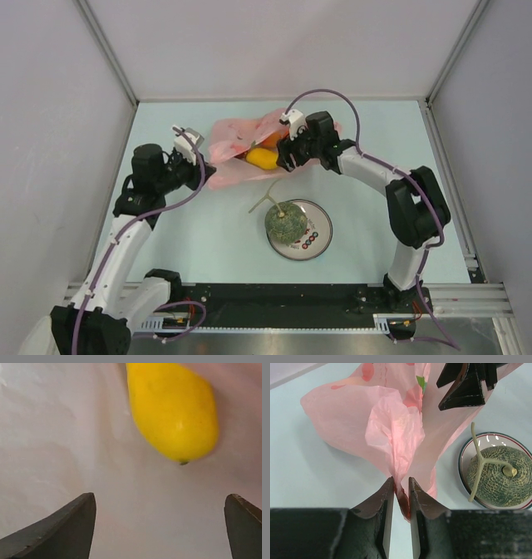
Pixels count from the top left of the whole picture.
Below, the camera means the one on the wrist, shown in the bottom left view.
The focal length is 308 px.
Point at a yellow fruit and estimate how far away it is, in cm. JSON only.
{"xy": [171, 404], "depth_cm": 21.4}
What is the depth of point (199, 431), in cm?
21.4
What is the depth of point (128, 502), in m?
0.253
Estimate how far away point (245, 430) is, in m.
0.245
